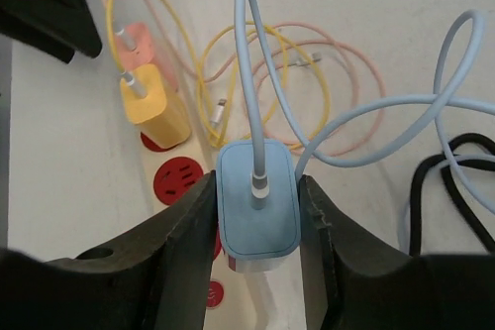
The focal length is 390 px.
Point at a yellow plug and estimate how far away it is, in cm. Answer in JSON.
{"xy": [154, 108], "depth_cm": 24.4}
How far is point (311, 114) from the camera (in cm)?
31.4
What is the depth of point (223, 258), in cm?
24.6
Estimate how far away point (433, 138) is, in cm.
28.9
